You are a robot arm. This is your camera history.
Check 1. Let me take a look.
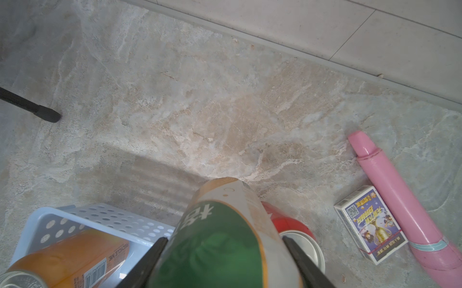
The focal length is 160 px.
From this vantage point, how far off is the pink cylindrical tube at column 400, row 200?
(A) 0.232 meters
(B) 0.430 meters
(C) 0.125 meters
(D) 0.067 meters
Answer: A
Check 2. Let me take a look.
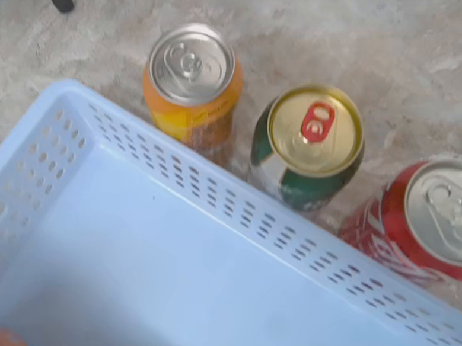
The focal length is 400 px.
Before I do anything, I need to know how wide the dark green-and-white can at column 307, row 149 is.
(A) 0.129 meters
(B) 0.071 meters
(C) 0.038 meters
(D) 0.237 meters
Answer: B
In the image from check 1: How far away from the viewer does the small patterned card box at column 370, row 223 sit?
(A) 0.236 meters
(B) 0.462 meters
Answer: A
